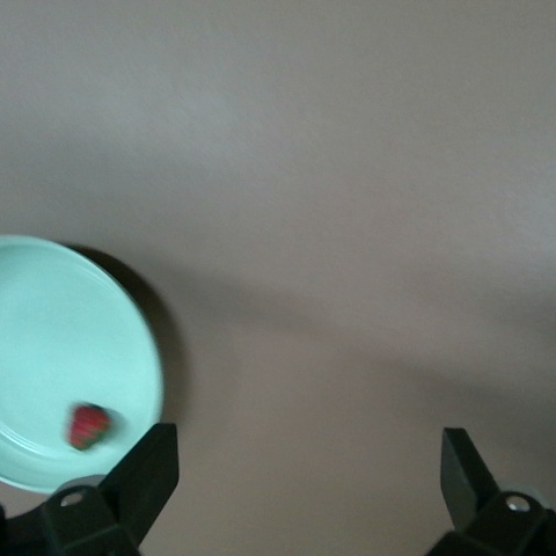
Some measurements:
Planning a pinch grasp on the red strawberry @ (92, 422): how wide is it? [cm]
2.8cm

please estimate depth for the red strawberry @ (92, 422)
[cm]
34.4cm

